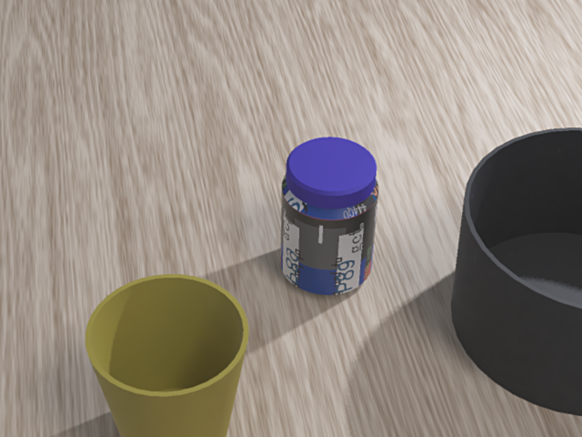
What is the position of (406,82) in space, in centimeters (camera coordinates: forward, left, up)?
(97.3, -9.7, 11.3)

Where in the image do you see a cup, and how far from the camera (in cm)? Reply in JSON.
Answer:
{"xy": [168, 355], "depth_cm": 70.9}

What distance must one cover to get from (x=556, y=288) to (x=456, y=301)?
3.28 inches

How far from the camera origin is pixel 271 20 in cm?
103.8

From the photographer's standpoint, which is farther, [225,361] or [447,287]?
[447,287]

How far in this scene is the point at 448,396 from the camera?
72.9 centimetres

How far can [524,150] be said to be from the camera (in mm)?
776

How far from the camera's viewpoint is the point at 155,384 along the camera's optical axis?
28.29 inches

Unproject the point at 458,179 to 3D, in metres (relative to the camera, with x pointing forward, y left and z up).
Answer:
(0.882, -0.127, 0.029)

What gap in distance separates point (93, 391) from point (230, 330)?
11.1 centimetres

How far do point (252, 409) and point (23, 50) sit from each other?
0.433m

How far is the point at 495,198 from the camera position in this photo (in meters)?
0.788

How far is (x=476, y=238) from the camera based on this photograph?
2.285 feet

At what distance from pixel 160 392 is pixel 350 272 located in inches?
7.88

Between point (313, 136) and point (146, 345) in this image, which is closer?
point (146, 345)

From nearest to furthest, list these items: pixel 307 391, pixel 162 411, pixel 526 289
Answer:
pixel 162 411
pixel 526 289
pixel 307 391

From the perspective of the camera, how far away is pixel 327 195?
2.382 feet

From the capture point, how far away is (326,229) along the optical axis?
0.742 m
